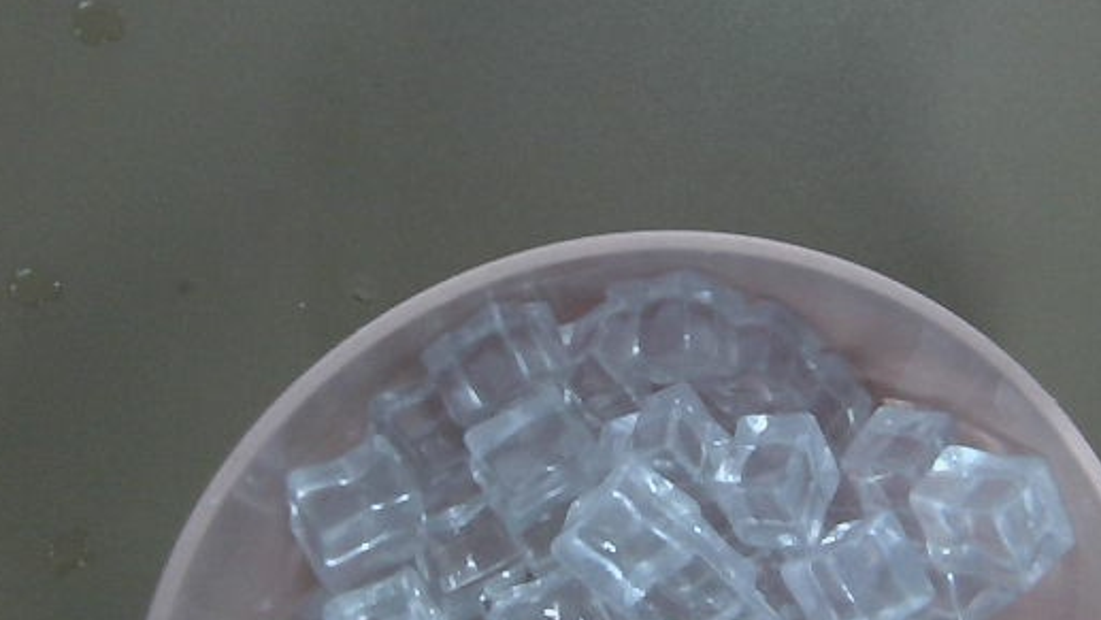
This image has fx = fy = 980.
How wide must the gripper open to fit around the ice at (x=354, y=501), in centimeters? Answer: The true width of the ice at (x=354, y=501) is 2.8 centimeters.
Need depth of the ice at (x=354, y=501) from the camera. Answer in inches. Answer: The z-distance from the camera to the ice at (x=354, y=501) is 8.6 inches.
